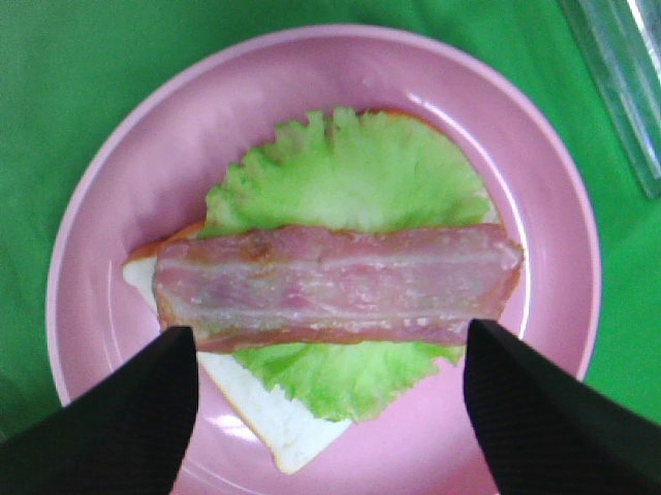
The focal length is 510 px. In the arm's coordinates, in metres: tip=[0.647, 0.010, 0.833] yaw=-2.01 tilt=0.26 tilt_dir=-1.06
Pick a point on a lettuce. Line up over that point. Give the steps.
Lettuce: at (373, 170)
Where the gripper would land: (296, 283)
Gap right in the picture ≈ 0.029 m
Gap up in the picture ≈ 0.041 m
Picture right, in the arm's axes = (cos(yaw), sin(yaw)) = (cos(-2.01), sin(-2.01)) = (-0.425, -0.905)
Picture up, in the arm's axes = (-sin(yaw), cos(yaw)) = (0.905, -0.425)
Move = gap right · picture right + gap up · picture up = 0.029 · (-0.425, -0.905) + 0.041 · (0.905, -0.425) = (0.025, -0.044) m
Goal = tip + move = (0.647, 0.010) + (0.025, -0.044) = (0.672, -0.034) m
Distance to move = √(0.025² + (-0.044)²) = 0.051 m
Lined up to begin with (within 0.02 m)? 0.051 ≥ 0.02, so no
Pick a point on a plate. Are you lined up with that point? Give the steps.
Plate: at (146, 183)
Where the gripper would land: (296, 283)
Gap right in the picture ≈ -0.054 m
Gap up in the picture ≈ 0.034 m
Picture right, in the arm's axes = (cos(yaw), sin(yaw)) = (cos(-2.01), sin(-2.01)) = (-0.425, -0.905)
Picture up, in the arm's axes = (-sin(yaw), cos(yaw)) = (0.905, -0.425)
Move = gap right · picture right + gap up · picture up = -0.054 · (-0.425, -0.905) + 0.034 · (0.905, -0.425) = (0.054, 0.034) m
Goal = tip + move = (0.647, 0.010) + (0.054, 0.034) = (0.701, 0.044) m
Distance to move = √(0.054² + 0.034²) = 0.064 m
Lined up (within 0.02 m)? 0.064 ≥ 0.02, so no
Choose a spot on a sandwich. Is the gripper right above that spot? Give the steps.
Sandwich: at (341, 263)
Where the gripper would land: (296, 283)
Gap right in the picture ≈ 0.016 m
Gap up in the picture ≈ 0.008 m
Picture right, in the arm's axes = (cos(yaw), sin(yaw)) = (cos(-2.01), sin(-2.01)) = (-0.425, -0.905)
Picture up, in the arm's axes = (-sin(yaw), cos(yaw)) = (0.905, -0.425)
Move = gap right · picture right + gap up · picture up = 0.016 · (-0.425, -0.905) + 0.008 · (0.905, -0.425) = (0.000, -0.018) m
Goal = tip + move = (0.647, 0.010) + (0.000, -0.018) = (0.647, -0.008) m
Distance to move = √(0.000² + (-0.018)²) = 0.018 m
Lined up (within 0.02 m)? 0.018 < 0.02, so yes
